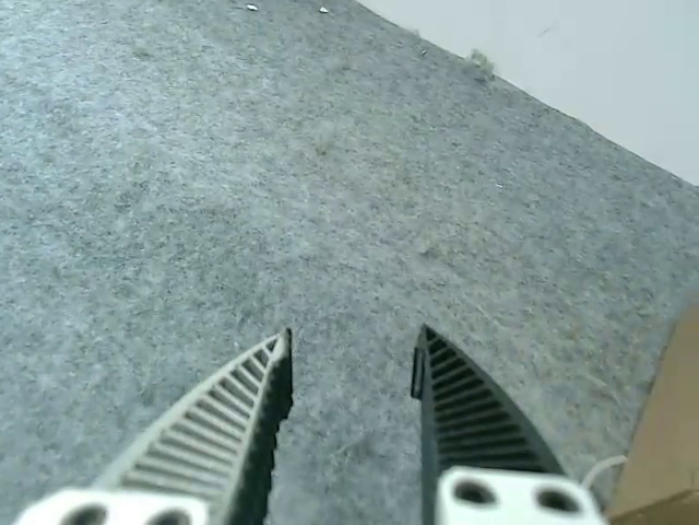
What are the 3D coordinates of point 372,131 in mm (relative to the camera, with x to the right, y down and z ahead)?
(17, -85, 309)

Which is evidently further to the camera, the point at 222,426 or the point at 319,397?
the point at 319,397

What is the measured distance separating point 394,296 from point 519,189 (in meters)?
0.124

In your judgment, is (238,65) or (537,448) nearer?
(537,448)

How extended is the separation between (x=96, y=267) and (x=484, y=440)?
0.605 ft

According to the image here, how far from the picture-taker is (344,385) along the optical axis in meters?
0.205

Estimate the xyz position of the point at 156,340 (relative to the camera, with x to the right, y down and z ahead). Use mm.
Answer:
(-77, 30, 200)

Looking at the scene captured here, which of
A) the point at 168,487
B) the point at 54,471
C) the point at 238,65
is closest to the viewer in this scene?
the point at 168,487

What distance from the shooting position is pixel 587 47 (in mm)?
351

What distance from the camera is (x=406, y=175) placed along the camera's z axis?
0.291 meters

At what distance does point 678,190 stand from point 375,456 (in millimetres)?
285

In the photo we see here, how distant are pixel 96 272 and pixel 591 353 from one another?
0.755 feet

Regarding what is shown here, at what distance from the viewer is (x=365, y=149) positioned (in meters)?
0.297

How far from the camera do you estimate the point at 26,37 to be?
0.293 meters

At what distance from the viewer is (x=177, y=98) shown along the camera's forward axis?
28.8 cm

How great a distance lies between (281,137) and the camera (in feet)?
0.941

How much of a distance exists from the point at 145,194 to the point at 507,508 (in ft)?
0.728

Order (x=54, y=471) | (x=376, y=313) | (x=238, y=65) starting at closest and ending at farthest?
(x=54, y=471) < (x=376, y=313) < (x=238, y=65)

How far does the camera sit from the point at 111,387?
186mm

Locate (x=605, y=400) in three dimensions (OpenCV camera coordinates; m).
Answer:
(0.118, 0.060, 0.225)

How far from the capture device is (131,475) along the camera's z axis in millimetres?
81

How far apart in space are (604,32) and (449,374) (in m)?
0.335
